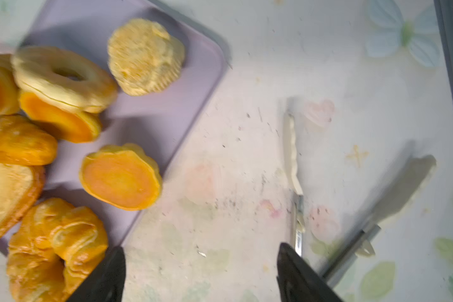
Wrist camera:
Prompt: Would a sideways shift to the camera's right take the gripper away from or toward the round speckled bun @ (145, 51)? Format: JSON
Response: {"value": "away from"}

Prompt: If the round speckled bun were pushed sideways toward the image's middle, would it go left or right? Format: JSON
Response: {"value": "right"}

